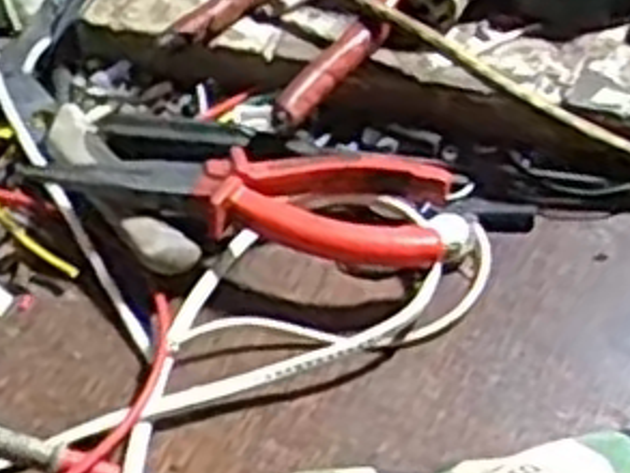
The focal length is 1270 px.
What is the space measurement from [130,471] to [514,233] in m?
0.174

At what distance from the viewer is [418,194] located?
475 millimetres

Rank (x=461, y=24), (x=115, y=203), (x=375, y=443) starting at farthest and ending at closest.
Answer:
(x=461, y=24), (x=115, y=203), (x=375, y=443)

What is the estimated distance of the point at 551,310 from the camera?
450 mm

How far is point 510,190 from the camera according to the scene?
49.7cm

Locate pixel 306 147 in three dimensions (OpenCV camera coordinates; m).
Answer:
(-0.003, -0.035, 0.503)

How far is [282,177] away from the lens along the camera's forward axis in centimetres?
46.6

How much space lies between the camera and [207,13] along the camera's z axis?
516mm

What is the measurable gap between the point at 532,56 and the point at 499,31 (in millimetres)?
19

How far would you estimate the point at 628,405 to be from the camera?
0.417m

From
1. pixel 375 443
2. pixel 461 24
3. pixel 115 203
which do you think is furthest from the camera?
pixel 461 24

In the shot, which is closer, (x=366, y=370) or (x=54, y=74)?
(x=366, y=370)

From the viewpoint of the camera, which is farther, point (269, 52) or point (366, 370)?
point (269, 52)

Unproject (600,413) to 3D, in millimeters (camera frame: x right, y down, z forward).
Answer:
(94, 59, 415)

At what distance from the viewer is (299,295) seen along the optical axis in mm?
457

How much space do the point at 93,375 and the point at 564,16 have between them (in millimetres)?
241

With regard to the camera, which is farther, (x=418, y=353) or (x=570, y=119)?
(x=570, y=119)

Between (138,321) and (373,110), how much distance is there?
14.0cm

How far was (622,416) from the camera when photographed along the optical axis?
414 mm

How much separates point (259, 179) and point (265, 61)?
83 millimetres

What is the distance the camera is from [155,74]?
0.543 m

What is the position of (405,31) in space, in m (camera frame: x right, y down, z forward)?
(0.036, -0.082, 0.504)

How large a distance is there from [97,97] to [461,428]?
0.219m
